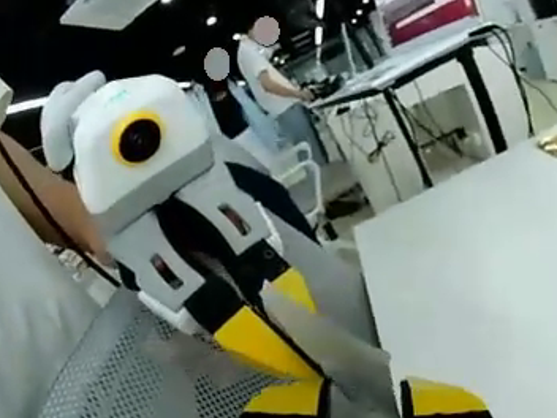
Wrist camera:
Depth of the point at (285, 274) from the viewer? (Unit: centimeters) approx. 16.8 centimeters
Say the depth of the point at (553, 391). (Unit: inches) approx. 4.9 inches
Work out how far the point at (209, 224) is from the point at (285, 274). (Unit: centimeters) approx. 4.7 centimeters
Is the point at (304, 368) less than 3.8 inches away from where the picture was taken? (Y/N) N
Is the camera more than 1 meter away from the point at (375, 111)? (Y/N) Y
